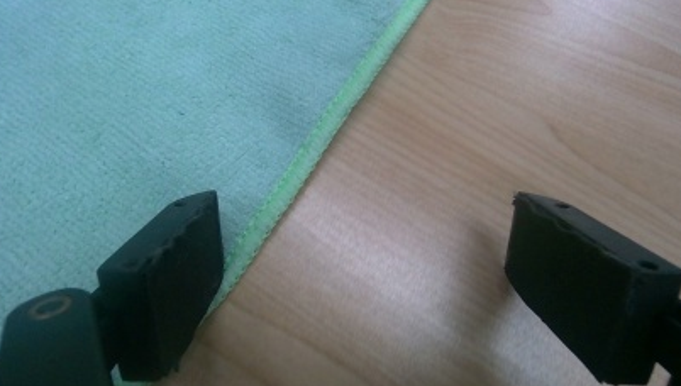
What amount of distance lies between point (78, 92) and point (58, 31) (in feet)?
0.09

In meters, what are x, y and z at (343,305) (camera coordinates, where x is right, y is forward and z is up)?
(0.001, 0.100, -0.031)

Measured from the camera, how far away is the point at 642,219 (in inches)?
4.50

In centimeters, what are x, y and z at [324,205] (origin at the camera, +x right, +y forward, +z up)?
(-0.5, 11.0, -0.4)

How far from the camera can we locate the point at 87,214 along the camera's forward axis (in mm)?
105

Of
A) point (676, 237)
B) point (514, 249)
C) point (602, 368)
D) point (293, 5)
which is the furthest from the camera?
point (293, 5)

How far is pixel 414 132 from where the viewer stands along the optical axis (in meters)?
0.12

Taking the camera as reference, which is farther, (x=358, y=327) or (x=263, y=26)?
(x=263, y=26)

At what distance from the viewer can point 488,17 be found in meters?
0.14

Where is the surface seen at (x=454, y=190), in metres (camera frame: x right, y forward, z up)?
(0.035, 0.114, 0.001)

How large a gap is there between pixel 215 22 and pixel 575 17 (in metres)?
0.14

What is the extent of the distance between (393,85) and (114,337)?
0.11 m

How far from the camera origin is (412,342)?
0.323 feet

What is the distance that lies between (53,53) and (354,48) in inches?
4.11

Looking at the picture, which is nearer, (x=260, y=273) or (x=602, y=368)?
(x=602, y=368)

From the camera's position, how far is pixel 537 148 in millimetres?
121

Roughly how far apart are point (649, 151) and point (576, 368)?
76 mm

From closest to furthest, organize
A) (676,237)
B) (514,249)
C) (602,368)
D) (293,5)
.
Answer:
(602,368) → (514,249) → (676,237) → (293,5)

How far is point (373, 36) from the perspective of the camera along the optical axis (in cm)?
13.4

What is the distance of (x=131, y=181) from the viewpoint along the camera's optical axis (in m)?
0.11

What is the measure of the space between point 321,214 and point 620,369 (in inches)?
2.92

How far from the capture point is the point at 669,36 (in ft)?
0.46

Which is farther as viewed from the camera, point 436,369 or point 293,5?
point 293,5
